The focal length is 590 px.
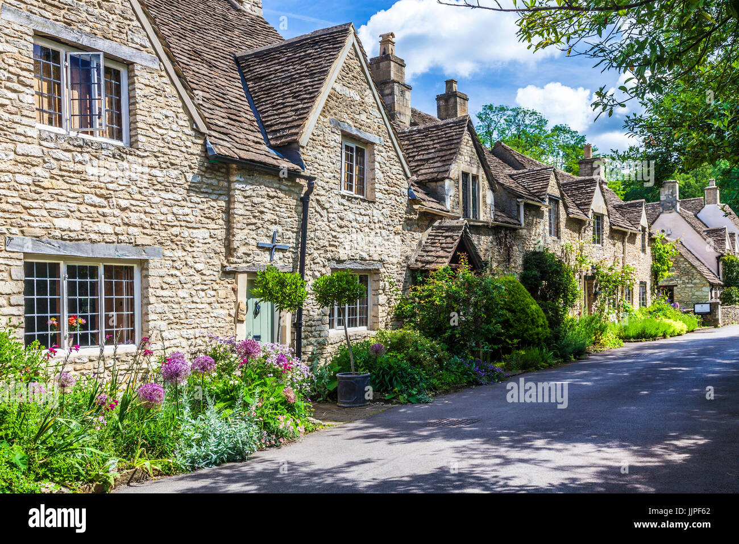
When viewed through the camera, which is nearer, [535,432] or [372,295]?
[535,432]

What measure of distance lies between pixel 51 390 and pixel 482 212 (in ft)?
49.8

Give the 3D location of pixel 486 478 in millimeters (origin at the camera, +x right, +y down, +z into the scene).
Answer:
(1286, 2274, 6547)

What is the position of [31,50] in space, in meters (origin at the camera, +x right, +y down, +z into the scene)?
(-4.85, -3.17, 8.53)

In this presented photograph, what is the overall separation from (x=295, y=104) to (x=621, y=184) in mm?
49219

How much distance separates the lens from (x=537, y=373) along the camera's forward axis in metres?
15.8

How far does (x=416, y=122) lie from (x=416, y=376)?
14.9m

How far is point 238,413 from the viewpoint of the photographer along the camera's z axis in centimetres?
844

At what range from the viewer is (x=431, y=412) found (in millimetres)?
10852

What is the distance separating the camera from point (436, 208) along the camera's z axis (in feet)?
56.6

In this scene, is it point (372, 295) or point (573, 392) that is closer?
point (573, 392)

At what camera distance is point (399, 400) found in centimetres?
1195

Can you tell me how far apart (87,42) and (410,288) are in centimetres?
986

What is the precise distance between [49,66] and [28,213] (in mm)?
2392

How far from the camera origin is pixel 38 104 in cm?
880

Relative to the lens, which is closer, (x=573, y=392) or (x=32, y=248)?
(x=32, y=248)

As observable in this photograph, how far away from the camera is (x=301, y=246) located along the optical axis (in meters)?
12.9

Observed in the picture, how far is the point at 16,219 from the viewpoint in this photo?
821 cm

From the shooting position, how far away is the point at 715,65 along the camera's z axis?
998cm

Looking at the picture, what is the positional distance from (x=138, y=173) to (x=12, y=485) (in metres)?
5.50

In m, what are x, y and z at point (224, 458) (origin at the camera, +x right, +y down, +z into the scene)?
(-1.88, 2.41, 7.70)
